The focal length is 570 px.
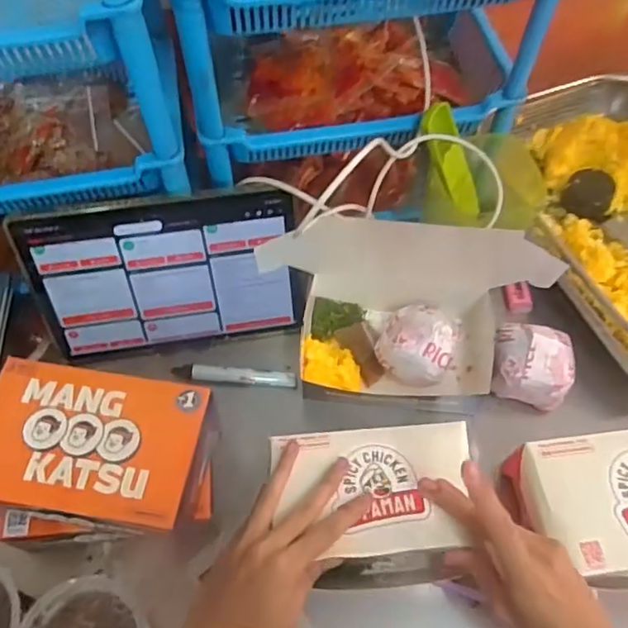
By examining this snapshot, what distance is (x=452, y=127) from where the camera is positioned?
514 millimetres

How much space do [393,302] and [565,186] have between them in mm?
268

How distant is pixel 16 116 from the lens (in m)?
0.557

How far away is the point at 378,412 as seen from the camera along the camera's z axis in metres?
0.596

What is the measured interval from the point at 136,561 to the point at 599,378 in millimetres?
479

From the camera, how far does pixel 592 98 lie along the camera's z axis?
763 millimetres

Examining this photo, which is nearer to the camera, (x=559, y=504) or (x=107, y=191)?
(x=559, y=504)

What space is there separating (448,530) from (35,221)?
0.434m

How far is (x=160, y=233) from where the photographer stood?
1.734ft

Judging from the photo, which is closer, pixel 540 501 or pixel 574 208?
pixel 540 501

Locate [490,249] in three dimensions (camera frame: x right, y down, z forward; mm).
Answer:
(172, -62, 560)

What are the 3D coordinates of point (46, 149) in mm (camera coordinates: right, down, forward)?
(-253, -155, 544)

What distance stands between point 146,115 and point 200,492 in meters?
0.307

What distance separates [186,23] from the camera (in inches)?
16.06

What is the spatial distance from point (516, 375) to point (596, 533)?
0.154 m

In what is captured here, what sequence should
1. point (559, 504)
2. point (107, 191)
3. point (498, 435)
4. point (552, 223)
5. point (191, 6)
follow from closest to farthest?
point (191, 6) → point (559, 504) → point (107, 191) → point (498, 435) → point (552, 223)

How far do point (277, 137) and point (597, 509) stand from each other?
0.415 m

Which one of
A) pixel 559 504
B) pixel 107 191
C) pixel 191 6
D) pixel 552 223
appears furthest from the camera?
pixel 552 223

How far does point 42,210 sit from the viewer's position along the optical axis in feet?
1.663

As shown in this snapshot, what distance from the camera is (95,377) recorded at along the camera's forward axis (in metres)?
0.462

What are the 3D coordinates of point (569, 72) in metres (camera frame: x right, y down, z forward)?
(0.362, -0.342, 0.812)

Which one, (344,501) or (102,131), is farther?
(102,131)

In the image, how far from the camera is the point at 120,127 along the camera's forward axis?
0.566m
